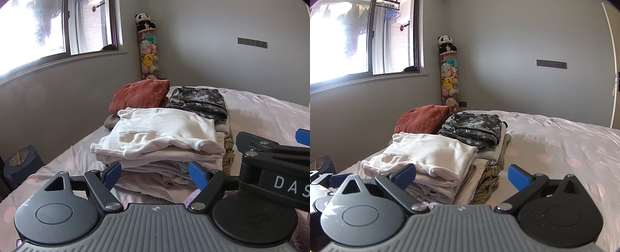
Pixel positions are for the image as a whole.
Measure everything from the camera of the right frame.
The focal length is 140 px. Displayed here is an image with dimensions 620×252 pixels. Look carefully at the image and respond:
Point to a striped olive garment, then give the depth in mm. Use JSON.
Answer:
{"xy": [488, 184], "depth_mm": 386}

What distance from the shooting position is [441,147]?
399 mm

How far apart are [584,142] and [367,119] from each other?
5.925ft

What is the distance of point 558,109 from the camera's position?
1.635m

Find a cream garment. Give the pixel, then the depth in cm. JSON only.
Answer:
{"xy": [430, 153], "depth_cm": 34.8}

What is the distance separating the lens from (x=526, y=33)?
5.020 ft

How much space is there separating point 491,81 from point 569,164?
5.753 ft

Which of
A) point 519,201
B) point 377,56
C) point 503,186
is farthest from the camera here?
point 377,56

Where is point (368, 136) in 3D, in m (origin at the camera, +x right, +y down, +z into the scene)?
(-0.976, 0.060, 1.281)

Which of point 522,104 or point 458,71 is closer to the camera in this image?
point 522,104

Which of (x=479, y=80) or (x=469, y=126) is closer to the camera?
(x=469, y=126)

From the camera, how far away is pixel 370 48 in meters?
1.177

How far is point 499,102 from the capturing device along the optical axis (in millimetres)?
2053

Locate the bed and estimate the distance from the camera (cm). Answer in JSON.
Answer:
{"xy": [562, 143], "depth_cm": 64.5}

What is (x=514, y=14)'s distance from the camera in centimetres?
148.8

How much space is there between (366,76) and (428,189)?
1491mm

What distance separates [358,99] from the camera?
3.677ft

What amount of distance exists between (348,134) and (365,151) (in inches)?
10.73

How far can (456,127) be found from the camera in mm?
563

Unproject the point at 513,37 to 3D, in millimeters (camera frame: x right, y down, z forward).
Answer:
(705, -1297, 1637)
